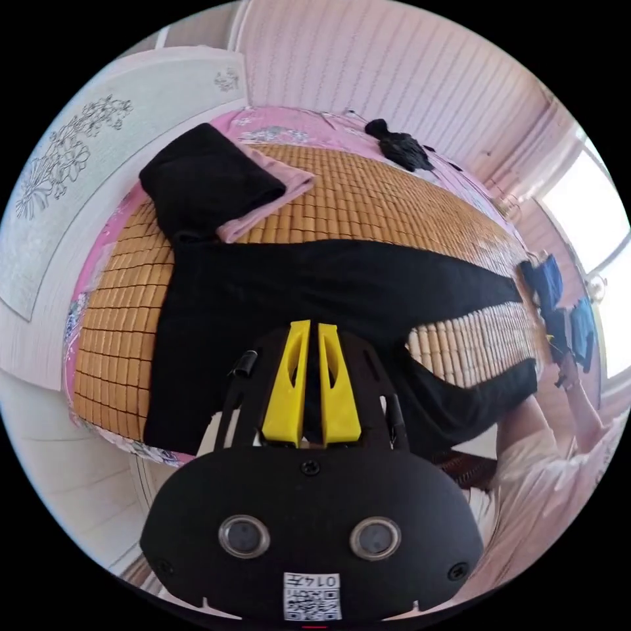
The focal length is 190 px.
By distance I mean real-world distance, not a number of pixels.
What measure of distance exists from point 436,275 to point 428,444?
306 millimetres

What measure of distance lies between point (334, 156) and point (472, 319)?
2.004 feet

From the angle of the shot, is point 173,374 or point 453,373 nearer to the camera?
point 173,374

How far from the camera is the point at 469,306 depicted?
322 mm

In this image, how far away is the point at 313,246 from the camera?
284mm

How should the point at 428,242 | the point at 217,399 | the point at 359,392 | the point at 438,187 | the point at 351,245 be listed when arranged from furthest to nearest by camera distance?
the point at 438,187 > the point at 428,242 > the point at 351,245 > the point at 217,399 > the point at 359,392

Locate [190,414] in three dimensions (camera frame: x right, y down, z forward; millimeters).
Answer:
(-149, 110, 173)

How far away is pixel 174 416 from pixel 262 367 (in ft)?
0.63

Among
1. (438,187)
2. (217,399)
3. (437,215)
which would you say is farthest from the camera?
(438,187)

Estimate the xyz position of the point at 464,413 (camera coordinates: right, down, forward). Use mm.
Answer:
(249, 156, 230)

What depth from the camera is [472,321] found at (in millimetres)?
314

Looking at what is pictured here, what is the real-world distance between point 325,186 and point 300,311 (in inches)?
13.08

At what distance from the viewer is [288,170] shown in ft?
0.99

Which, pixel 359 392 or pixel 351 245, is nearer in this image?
pixel 359 392

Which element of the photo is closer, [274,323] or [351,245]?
[274,323]

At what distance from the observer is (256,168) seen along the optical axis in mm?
259

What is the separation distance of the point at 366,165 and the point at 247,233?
496 millimetres

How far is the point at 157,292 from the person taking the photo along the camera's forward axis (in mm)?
214

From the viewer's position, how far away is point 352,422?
64 millimetres

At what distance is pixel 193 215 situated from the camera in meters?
0.23

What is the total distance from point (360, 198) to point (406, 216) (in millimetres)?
126

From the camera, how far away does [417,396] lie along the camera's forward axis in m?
0.23

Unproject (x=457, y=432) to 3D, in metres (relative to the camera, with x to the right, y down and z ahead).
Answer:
(0.231, 0.182, 0.217)
